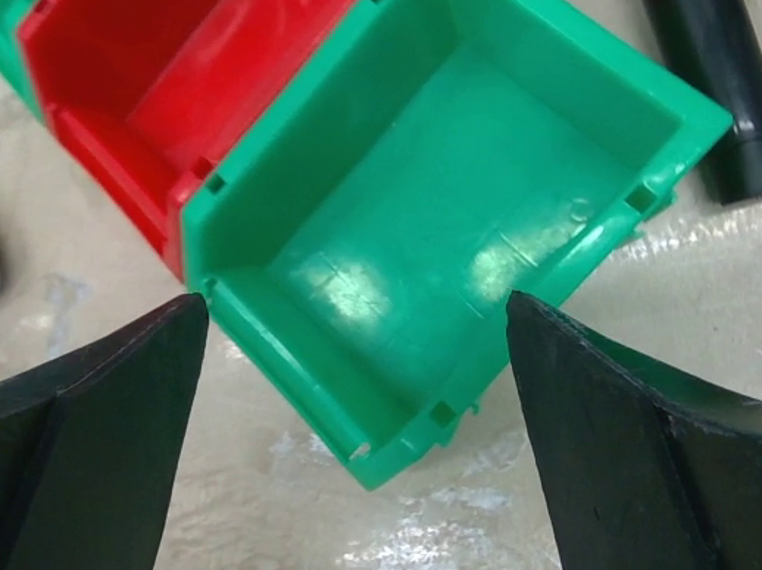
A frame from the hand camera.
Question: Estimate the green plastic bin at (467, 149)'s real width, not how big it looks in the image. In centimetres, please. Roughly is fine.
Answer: It measures about 11 cm.

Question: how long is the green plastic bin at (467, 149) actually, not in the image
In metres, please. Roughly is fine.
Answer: It comes to about 0.18 m.

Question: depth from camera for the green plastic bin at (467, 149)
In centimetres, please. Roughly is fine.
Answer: The camera is 26 cm from the green plastic bin at (467, 149).

